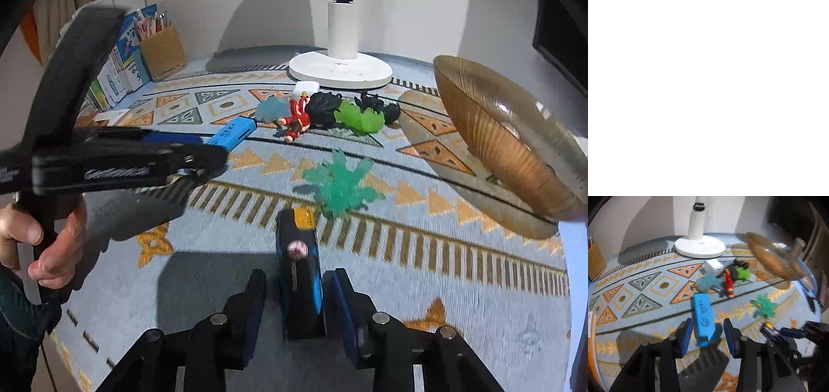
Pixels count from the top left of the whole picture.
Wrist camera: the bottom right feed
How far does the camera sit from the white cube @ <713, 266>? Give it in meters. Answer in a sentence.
Along the camera's viewing axis, the white cube @ <713, 266> is 0.169 meters out.
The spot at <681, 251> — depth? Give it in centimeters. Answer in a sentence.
The z-distance from the camera to the spot at <681, 251> is 21.3 centimeters.
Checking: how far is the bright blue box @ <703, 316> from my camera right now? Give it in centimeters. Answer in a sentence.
In this image, the depth of the bright blue box @ <703, 316> is roughly 12.5 centimeters.
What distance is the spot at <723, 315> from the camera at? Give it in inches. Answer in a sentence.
From the viewpoint of this photo, the spot at <723, 315> is 5.7 inches away.
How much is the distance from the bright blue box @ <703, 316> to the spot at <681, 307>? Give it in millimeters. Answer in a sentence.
From the bright blue box @ <703, 316> to the spot at <681, 307> it is 40 millimeters.
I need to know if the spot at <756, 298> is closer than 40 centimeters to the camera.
Yep
